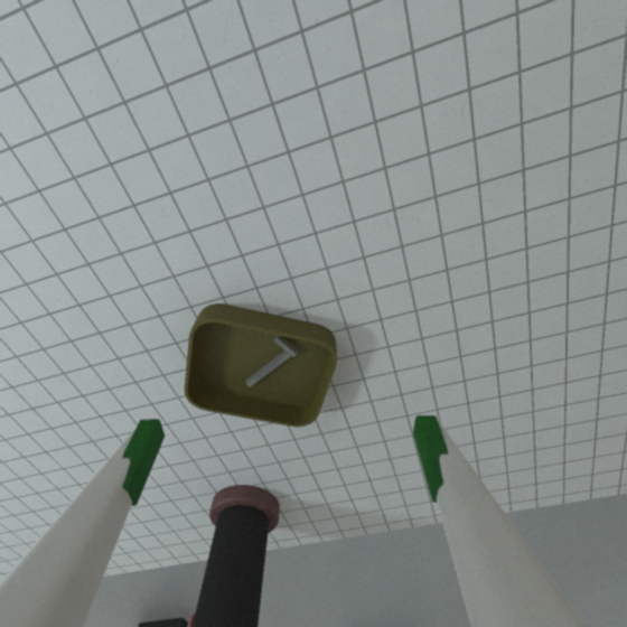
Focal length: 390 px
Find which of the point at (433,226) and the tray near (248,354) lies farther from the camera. the tray near (248,354)
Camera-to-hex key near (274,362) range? around 37.4cm
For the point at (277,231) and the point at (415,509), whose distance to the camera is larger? the point at (415,509)
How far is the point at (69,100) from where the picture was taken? around 27.0cm
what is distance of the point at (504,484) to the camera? around 48.3cm
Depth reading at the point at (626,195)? around 29.7cm
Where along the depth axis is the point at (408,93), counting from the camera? around 26.4cm
